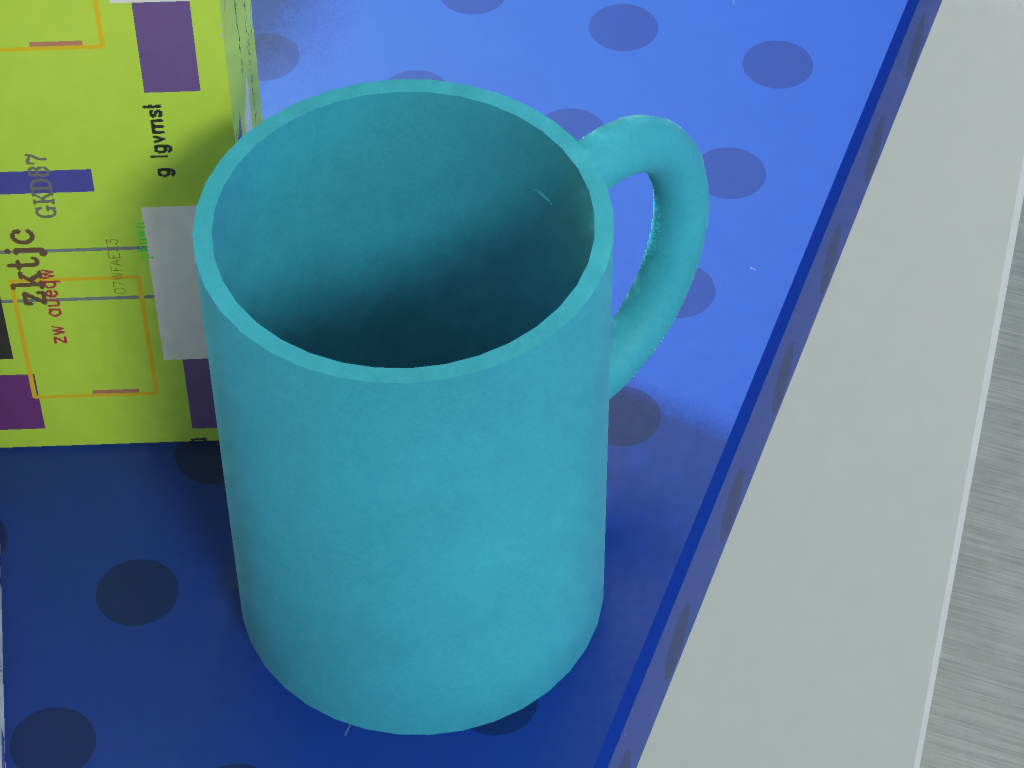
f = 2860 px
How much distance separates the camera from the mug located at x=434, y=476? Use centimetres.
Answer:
Roughly 44.7 cm from the viewpoint.
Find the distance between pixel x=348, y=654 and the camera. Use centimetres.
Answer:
Roughly 48.6 cm from the viewpoint.
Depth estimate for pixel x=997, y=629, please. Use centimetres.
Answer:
Looks like 147.1 cm.
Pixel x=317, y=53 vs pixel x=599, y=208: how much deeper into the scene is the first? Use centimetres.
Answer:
My estimate is 16.2 cm.
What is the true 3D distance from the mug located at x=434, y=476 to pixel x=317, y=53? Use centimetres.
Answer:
~19.1 cm
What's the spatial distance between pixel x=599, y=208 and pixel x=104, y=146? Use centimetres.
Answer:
8.9 cm or so.
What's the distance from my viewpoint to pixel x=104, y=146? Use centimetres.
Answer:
Estimated at 48.4 cm.
